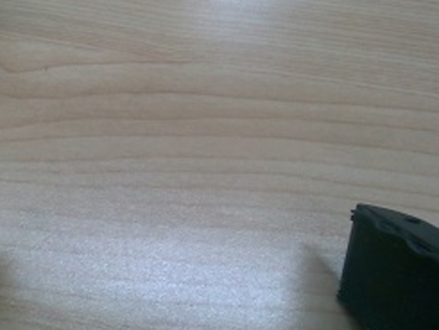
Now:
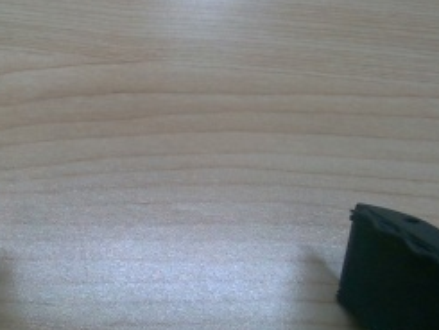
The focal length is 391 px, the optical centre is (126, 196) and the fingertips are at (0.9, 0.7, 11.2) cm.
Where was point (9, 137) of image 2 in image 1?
[56, 129]
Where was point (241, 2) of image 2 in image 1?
[291, 8]
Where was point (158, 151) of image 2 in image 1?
[204, 153]
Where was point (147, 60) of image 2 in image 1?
[196, 61]
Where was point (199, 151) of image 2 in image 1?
[245, 156]
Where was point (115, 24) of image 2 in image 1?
[164, 23]
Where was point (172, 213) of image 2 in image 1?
[216, 215]
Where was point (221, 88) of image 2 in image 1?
[268, 94]
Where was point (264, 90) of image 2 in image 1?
[312, 98]
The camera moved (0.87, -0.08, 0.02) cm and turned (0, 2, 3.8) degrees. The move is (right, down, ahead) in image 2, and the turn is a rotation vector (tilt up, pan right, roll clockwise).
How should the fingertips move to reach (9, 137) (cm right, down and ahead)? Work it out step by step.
Same point in image 1: (56, 129)
Lens distortion: small
Corrected for the turn = (56, 129) rotated by (0, -2, -3.8) degrees = (37, 134)
Disparity in x = 37 - 9 = 28 px
Pixels from centre = 37 - 126 = -89 px
Depth = (focal length * move right - pixels from centre * move ahead) / disparity = (391 * 0.87 - (-89) * 0.02) / 28 = (340.17 - (-1.78)) / 28 = 341.95 / 28 = 12.2 cm
Right of the camera = (x - centre x) * depth / focal length = (9 - 126) * 12.2 / 391 = -3.7 cm
Down from the camera = (y - centre y) * depth / focal length = (137 - 196) * 12.2 / 391 = -1.8 cm
From the fingertips = (right, down, depth) - fingertips = (-3.7, -1.8, 12.2) - (0.9, 0.7, 11.2) = (-4.6, -2.5, 1.0) cm
Between the fingers? no
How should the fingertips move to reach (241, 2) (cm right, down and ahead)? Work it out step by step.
Same point in image 1: (291, 8)
Lens distortion: small
Corrected for the turn = (291, 8) rotated by (0, -2, -3.8) degrees = (263, 1)
Disparity in x = 263 - 241 = 22 px
Pixels from centre = 263 - 126 = 137 px
Depth = (focal length * move right - pixels from centre * move ahead) / disparity = (391 * 0.87 - 137 * 0.02) / 22 = (340.17 - 2.74) / 22 = 337.43 / 22 = 15.3 cm
Right of the camera = (x - centre x) * depth / focal length = (241 - 126) * 15.3 / 391 = 4.5 cm
Down from the camera = (y - centre y) * depth / focal length = (2 - 196) * 15.3 / 391 = -7.6 cm
From the fingertips = (right, down, depth) - fingertips = (4.5, -7.6, 15.3) - (0.9, 0.7, 11.2) = (3.6, -8.3, 4.1) cm
Between the fingers? no
